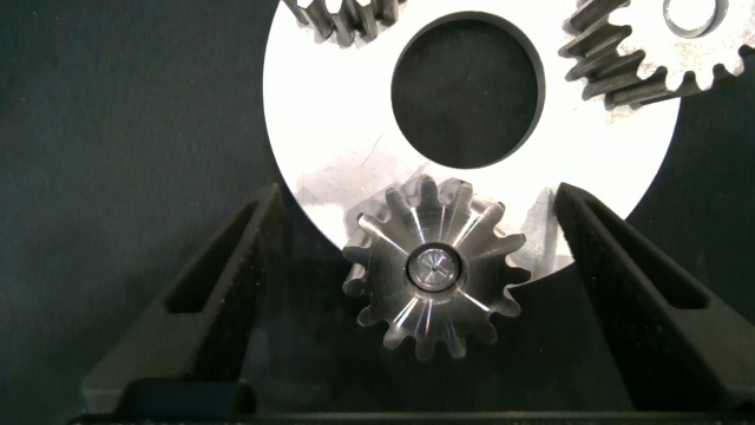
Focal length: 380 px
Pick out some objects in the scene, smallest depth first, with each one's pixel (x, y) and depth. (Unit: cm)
- silver metal gear: [634, 51], 9.5 cm
- silver metal gear: [432, 266], 10.5 cm
- round metal plate: [336, 142], 13.0 cm

